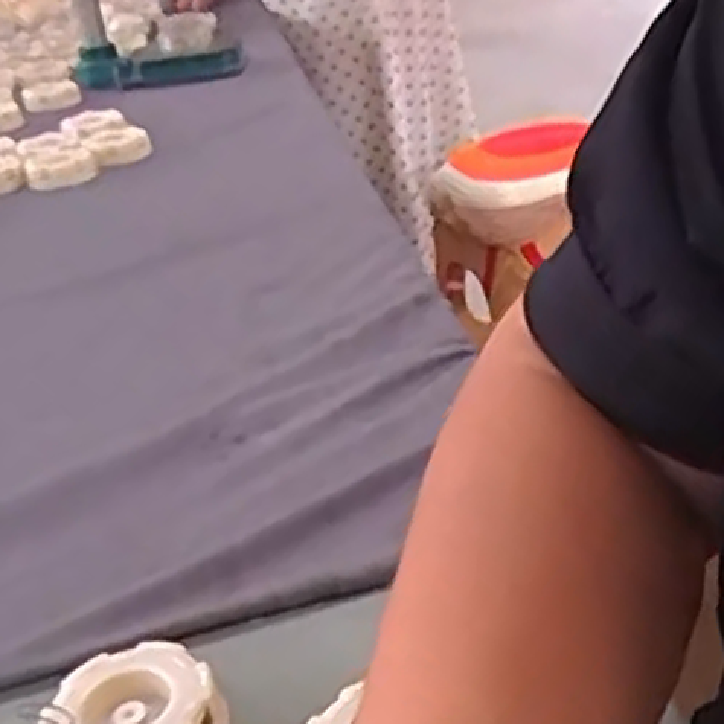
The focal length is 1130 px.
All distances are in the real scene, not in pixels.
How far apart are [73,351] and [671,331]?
0.488 m

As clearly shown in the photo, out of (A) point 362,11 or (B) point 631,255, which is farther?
(A) point 362,11

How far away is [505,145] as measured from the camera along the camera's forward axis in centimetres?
147.0

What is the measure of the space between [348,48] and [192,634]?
1237mm

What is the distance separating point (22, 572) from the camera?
0.505 m

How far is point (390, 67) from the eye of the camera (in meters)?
1.587

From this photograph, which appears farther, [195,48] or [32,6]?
[32,6]

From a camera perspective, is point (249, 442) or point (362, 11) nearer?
point (249, 442)

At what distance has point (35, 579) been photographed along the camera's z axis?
49.6cm

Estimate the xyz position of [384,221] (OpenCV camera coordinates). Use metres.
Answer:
(0.017, -0.099, 0.806)

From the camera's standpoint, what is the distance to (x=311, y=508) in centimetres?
51.0

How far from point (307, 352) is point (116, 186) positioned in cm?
41.4

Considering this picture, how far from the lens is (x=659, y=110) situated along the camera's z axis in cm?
30.8

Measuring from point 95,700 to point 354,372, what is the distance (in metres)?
0.249

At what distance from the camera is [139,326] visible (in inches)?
29.01

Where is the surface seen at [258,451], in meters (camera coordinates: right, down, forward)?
(-0.051, 0.045, 0.567)

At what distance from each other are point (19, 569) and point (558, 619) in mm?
302

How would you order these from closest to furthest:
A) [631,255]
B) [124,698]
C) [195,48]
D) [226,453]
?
[631,255] < [124,698] < [226,453] < [195,48]

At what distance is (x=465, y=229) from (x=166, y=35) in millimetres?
420

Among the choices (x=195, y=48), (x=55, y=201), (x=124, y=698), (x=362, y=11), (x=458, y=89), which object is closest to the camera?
(x=124, y=698)

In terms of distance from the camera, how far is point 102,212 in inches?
37.05

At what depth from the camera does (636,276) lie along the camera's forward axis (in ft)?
1.012

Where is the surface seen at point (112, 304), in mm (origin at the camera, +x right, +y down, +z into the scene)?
(-168, -39, 777)
